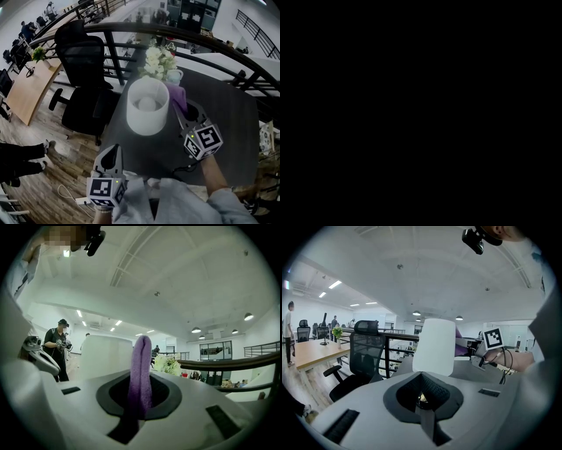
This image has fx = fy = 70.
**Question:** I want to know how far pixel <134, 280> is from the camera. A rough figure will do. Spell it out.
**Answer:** Two hundred four centimetres.

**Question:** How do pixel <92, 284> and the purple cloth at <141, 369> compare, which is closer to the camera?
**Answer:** The purple cloth at <141, 369>.

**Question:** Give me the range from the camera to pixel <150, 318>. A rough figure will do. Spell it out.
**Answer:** Three hundred centimetres.

